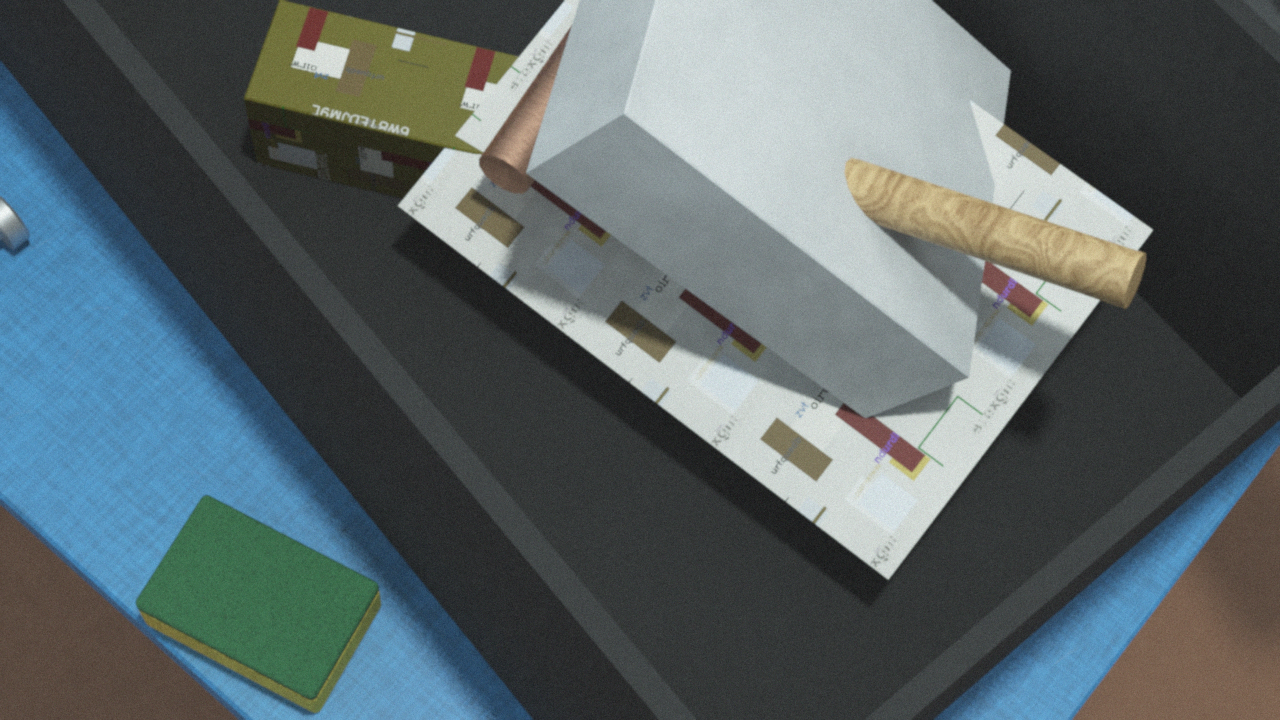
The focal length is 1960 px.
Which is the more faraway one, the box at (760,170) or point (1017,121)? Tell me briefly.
Point (1017,121) sits farther back.
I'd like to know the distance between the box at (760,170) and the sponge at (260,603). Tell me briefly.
It comes to 30.5 centimeters.
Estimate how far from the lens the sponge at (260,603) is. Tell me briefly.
I'd say 90.0 centimeters.
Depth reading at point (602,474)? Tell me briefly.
Around 97.0 centimeters.
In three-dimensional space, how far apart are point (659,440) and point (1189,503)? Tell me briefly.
I get 27.1 centimeters.
